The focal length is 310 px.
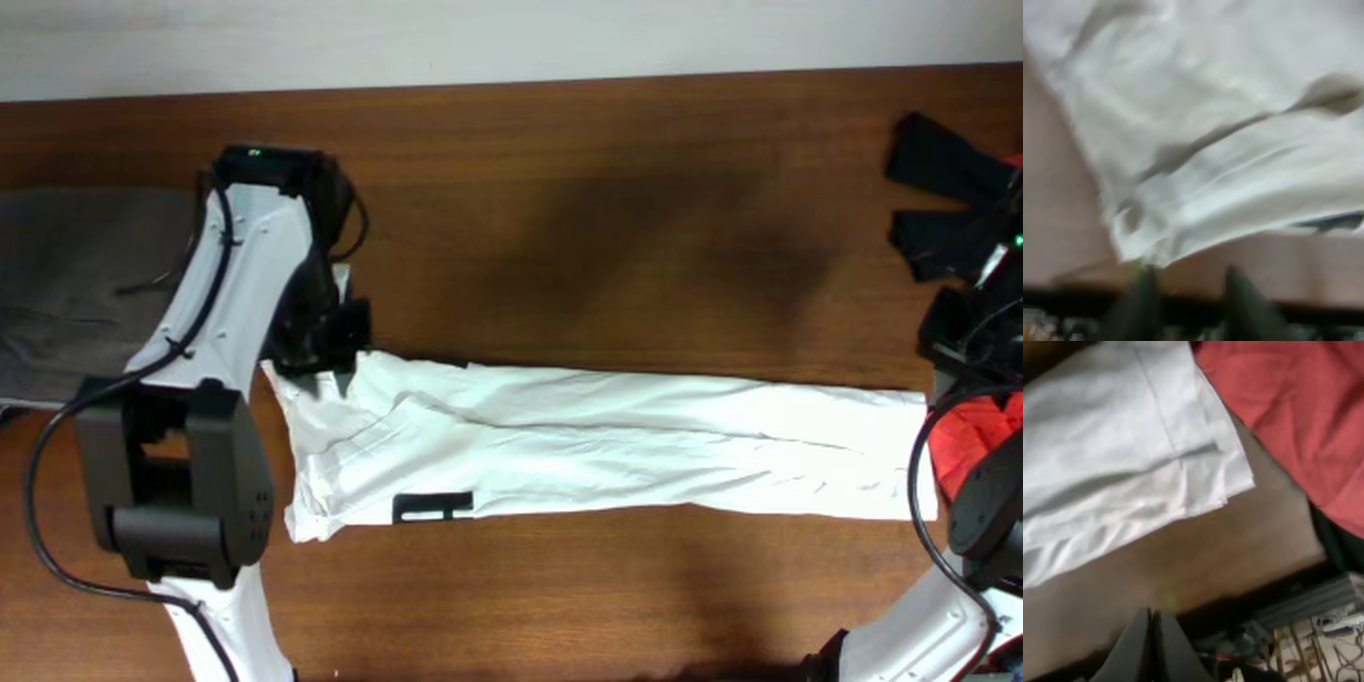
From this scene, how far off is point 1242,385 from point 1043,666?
42.5cm

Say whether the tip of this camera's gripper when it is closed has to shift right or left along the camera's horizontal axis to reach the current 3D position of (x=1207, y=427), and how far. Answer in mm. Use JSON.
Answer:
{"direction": "right", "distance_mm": 21}

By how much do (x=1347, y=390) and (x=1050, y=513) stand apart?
20.9 centimetres

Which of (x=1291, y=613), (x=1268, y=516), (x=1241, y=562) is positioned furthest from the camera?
(x=1291, y=613)

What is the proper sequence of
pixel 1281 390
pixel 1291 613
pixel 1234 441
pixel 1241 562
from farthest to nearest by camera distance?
pixel 1291 613, pixel 1241 562, pixel 1234 441, pixel 1281 390

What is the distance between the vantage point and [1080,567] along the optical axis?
10.87 inches

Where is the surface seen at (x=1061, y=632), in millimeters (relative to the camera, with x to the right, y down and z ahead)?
(-156, 144, 346)

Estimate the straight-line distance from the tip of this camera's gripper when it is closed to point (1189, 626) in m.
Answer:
0.300

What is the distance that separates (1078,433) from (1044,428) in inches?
0.77

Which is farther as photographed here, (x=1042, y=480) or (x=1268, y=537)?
(x=1268, y=537)

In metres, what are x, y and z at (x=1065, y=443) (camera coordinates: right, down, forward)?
(-0.076, -0.041, 0.176)

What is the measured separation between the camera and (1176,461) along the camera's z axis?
0.696 ft

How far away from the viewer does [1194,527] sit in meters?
0.268

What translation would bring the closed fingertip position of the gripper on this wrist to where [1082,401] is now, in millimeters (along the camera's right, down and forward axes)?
(-49, -96, 70)

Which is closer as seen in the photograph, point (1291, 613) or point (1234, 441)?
point (1234, 441)

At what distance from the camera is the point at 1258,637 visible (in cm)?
35.2

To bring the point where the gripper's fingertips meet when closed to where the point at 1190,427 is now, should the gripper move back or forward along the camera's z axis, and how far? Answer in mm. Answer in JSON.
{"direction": "forward", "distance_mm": 101}

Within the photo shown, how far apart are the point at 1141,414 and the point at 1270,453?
0.094 metres

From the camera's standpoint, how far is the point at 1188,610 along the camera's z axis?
0.353 m

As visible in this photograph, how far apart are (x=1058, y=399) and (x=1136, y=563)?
16.7 centimetres

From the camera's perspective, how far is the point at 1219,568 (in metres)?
0.311

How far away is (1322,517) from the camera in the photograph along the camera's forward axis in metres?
0.275

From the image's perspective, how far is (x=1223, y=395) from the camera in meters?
0.188

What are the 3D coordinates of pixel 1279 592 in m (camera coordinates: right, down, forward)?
(0.091, 0.086, 0.343)

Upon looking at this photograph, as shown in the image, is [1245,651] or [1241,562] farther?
[1245,651]

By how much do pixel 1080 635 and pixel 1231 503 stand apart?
0.248 metres

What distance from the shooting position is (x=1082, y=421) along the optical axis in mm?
170
